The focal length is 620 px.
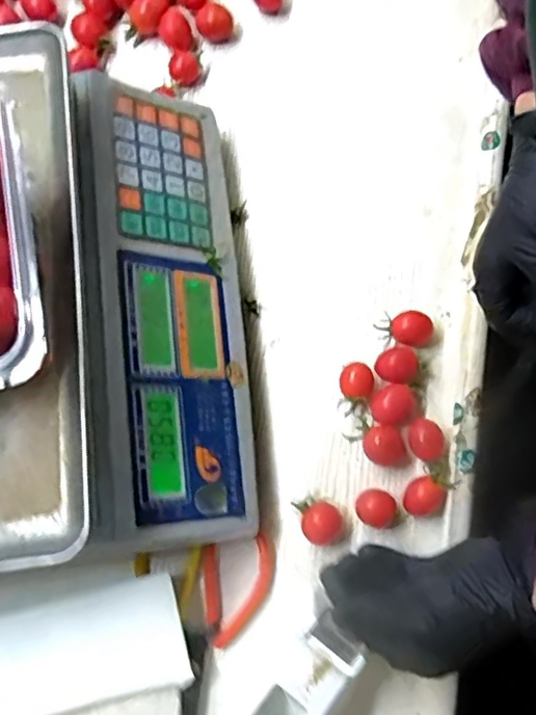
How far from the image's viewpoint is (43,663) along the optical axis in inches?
16.97

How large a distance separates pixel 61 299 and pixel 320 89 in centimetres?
30.6

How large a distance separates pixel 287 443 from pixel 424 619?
16.9cm

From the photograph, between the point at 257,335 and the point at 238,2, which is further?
the point at 238,2

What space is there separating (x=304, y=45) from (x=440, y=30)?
118 millimetres

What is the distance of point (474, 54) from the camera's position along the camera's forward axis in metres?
0.523

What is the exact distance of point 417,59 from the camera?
539mm

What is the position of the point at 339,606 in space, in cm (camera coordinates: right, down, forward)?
(4.4, 15.2, 36.8)

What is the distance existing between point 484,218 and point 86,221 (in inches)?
11.31

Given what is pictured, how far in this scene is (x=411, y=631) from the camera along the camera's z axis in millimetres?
329

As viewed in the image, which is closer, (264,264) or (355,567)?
(355,567)

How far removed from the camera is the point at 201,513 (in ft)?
1.332

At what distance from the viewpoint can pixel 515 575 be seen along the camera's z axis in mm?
314

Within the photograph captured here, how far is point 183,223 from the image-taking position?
1.531 feet

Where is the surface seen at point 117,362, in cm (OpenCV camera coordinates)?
(-9.2, 0.4, 40.8)

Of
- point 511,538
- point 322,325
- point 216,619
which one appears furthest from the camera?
point 511,538

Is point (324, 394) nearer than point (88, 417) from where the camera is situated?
No

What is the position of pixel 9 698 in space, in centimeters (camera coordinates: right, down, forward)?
(-17.1, 23.0, 42.8)

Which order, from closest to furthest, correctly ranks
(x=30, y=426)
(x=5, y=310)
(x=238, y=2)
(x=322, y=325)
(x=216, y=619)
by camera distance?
1. (x=5, y=310)
2. (x=30, y=426)
3. (x=216, y=619)
4. (x=322, y=325)
5. (x=238, y=2)

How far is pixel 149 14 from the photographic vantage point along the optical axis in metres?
0.562

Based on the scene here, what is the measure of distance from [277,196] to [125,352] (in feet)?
0.646

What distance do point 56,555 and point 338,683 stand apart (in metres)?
0.184

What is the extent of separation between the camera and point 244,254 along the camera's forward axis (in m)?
0.510
